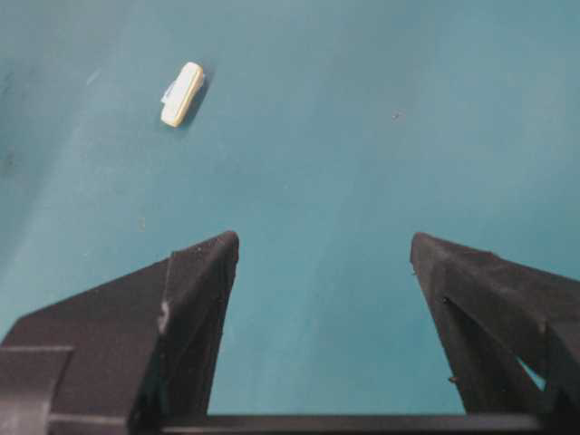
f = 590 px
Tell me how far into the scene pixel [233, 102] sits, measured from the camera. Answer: 22.0 cm
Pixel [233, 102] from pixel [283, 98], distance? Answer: 1.9 cm
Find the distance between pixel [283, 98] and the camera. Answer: 22.4 cm
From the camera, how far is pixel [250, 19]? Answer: 22.5 cm
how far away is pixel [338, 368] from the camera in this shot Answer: 21.6 cm
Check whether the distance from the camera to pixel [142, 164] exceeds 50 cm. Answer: No
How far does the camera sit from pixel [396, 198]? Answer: 22.7 cm
